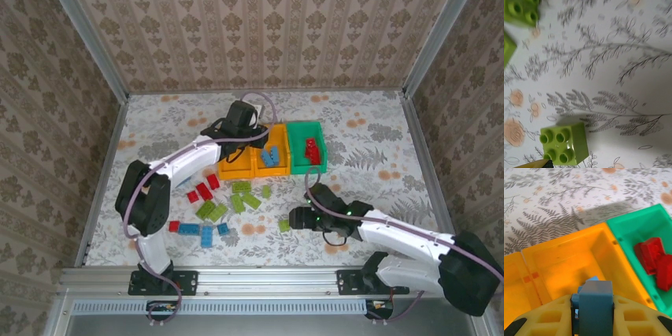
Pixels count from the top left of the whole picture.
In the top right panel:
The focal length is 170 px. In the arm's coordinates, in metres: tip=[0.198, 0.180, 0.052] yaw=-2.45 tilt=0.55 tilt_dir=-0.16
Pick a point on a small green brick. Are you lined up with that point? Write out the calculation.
Small green brick: at (564, 143)
Where the gripper would land: (634, 146)
Error right in the picture ≈ -0.051 m
Error up in the picture ≈ 0.003 m
Picture right, in the arm's axes = (cos(yaw), sin(yaw)) = (cos(-2.45), sin(-2.45)) = (-0.770, -0.638)
Picture up, in the arm's axes = (-sin(yaw), cos(yaw)) = (0.638, -0.770)
Move = error right · picture right + error up · picture up = -0.051 · (-0.770, -0.638) + 0.003 · (0.638, -0.770) = (0.041, 0.030) m
Target = tip + move = (0.198, 0.180) + (0.041, 0.030) = (0.239, 0.210) m
Distance to move = √(0.041² + 0.030²) = 0.051 m
Lined up (within 0.02 m)? 0.051 ≥ 0.02, so no
